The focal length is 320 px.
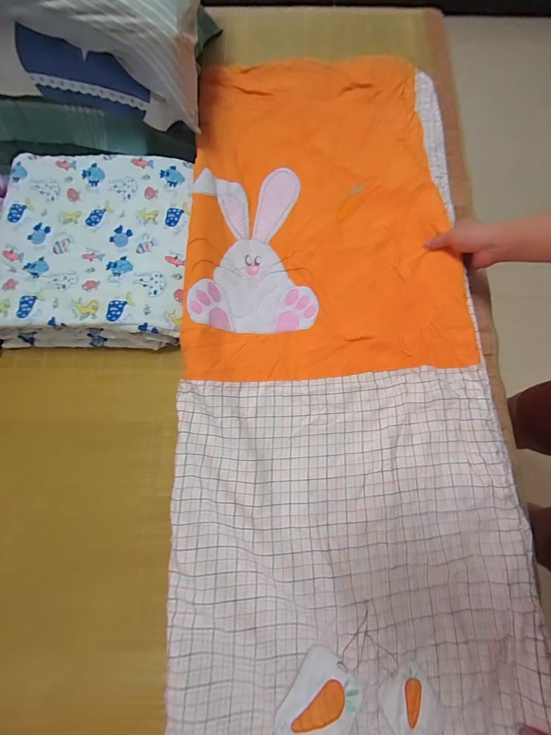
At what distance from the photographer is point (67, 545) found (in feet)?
1.597

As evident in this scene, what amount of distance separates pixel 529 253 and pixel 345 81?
0.556 m

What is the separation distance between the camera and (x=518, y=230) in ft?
1.339

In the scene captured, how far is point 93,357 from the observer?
56.9 cm

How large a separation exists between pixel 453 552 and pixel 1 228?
0.871 m

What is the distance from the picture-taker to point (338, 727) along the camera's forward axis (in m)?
0.400

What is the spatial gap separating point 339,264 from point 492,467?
0.398 meters

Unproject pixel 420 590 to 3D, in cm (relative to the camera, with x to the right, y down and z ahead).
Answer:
(20.1, 30.7, 44.0)

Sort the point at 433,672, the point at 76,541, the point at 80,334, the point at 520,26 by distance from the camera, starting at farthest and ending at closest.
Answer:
1. the point at 520,26
2. the point at 80,334
3. the point at 76,541
4. the point at 433,672

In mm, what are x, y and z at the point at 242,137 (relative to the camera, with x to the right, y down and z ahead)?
(-67, -473, 644)

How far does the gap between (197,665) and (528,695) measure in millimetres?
414

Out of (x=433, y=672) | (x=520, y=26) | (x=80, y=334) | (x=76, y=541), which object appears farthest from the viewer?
(x=520, y=26)

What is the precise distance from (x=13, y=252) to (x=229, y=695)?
0.722 meters

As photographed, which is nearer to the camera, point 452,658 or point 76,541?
point 452,658

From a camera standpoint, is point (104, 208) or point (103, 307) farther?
point (104, 208)

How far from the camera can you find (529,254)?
42.0 cm

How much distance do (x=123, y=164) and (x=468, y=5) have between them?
217.6 centimetres

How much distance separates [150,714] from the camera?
432 millimetres

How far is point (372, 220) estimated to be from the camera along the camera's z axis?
0.581 meters

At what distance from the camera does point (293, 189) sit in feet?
2.026

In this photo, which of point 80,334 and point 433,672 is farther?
point 80,334

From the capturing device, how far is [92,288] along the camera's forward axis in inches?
19.55

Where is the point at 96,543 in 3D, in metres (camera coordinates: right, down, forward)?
(-0.265, 0.259, 0.487)
